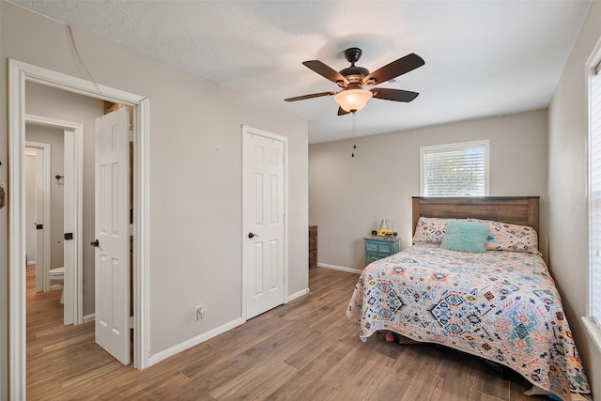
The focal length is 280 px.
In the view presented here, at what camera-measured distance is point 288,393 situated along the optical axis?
195 cm

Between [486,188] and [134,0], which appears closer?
[134,0]

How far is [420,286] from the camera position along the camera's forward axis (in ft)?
7.83

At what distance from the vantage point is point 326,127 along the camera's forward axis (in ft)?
14.5

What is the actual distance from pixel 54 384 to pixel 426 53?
12.2 ft

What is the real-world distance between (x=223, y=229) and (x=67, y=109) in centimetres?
212

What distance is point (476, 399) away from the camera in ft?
6.20

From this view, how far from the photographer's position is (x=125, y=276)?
88.0 inches

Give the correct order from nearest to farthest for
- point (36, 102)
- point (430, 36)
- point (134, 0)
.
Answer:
point (134, 0) → point (430, 36) → point (36, 102)

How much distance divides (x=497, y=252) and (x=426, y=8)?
2.87 m

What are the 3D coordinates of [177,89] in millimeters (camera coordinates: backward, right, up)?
(-2436, -1087, 975)

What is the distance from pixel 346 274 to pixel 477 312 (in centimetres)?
303

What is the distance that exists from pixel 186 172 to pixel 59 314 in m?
2.45

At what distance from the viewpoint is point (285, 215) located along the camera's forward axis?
3645 millimetres

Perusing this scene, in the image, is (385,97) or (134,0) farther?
(385,97)

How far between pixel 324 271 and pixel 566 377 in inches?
146

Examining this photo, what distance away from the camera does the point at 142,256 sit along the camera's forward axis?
2.20 meters

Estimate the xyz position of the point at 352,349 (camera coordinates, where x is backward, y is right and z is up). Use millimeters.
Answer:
(-2527, 476, -1364)

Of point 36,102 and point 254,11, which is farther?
point 36,102

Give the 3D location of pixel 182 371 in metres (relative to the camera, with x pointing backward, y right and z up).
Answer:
(-2.18, -0.93, -1.35)

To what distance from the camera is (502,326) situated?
2018 millimetres

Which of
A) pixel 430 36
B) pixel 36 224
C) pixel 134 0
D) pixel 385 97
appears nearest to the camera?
pixel 134 0

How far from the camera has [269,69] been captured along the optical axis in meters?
2.44
